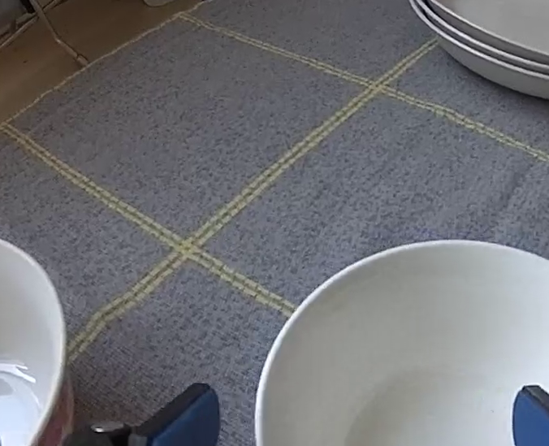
Which of the grey checked cloth seen at (293, 113) or the white bowl seen at (456, 397) is the shorter distance from the camera? white bowl
Need depth of point (149, 389) from the camera. Measure in meters. Leave out the unit. 0.209
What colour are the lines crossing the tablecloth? Yellow
How far does the camera sit from point (133, 126)? Measure in meters. Leave out the unit. 0.320
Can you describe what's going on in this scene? Several pale dishes sit on a cloth-covered surface, including a large bowl in front, a cup or bowl cut off at the left edge and a stack at the top right. The cloth is patterned with crossing lines, and a strip of brown shows beyond it at the top left. Dark and blue gripper fingertips poke in along the bottom of the view.
What's the distance from my viewpoint to point (401, 139)? Measure in meters. Leave out the unit. 0.300
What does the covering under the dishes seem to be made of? Woven fabric
